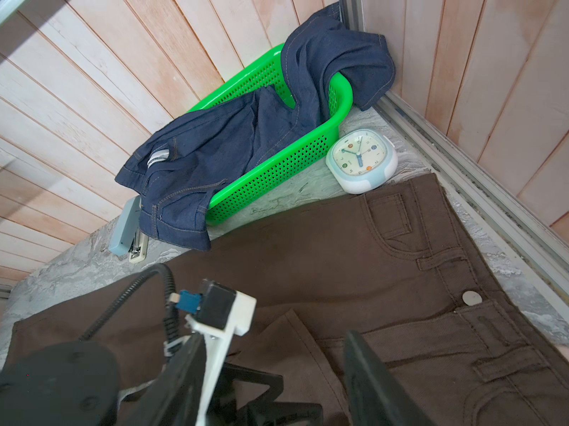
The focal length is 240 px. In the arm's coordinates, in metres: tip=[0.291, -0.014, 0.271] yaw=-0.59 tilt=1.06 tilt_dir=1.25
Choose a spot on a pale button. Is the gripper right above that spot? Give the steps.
Pale button: at (472, 298)
Going straight down, the gripper lands at: (358, 353)
Offset right in the image ≈ 0.131 m
Offset up in the image ≈ 0.048 m
Image right, in the arm's axes = (cos(yaw), sin(yaw)) = (cos(-0.59), sin(-0.59)) = (0.831, -0.556)
Image up, in the arm's axes = (-sin(yaw), cos(yaw)) = (0.556, 0.831)
Move = offset right × image right + offset up × image up = 0.131 × (0.831, -0.556) + 0.048 × (0.556, 0.831) = (0.136, -0.033) m
Target = tip + move = (0.291, -0.014) + (0.136, -0.033) = (0.427, -0.047) m
Length of the move = √(0.136² + (-0.033)²) = 0.140 m
Lined up (within 0.02 m)? 0.140 ≥ 0.02, so no
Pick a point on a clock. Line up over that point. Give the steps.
Clock: at (361, 157)
Going straight down, the gripper lands at: (358, 353)
Offset right in the image ≈ 0.055 m
Offset up in the image ≈ 0.254 m
Image right, in the arm's axes = (cos(yaw), sin(yaw)) = (cos(-0.59), sin(-0.59)) = (0.831, -0.556)
Image up, in the arm's axes = (-sin(yaw), cos(yaw)) = (0.556, 0.831)
Move = offset right × image right + offset up × image up = 0.055 × (0.831, -0.556) + 0.254 × (0.556, 0.831) = (0.187, 0.180) m
Target = tip + move = (0.291, -0.014) + (0.187, 0.180) = (0.478, 0.166) m
Length of the move = √(0.187² + 0.180²) = 0.260 m
Lined up already (within 0.02 m)? 0.260 ≥ 0.02, so no
